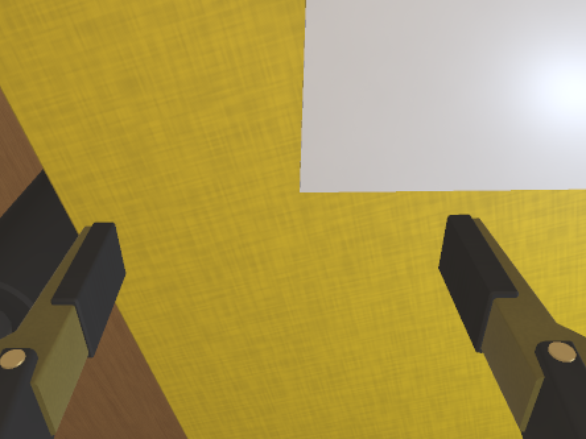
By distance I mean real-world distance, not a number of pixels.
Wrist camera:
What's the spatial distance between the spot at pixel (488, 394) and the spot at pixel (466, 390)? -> 2.4 centimeters
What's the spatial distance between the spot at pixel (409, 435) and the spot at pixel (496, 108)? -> 34.3 centimeters
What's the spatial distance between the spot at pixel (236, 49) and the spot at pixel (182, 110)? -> 5.6 centimeters
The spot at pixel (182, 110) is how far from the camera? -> 34.6 centimeters
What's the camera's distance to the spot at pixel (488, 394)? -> 50.8 centimeters
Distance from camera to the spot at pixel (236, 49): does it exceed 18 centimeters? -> yes
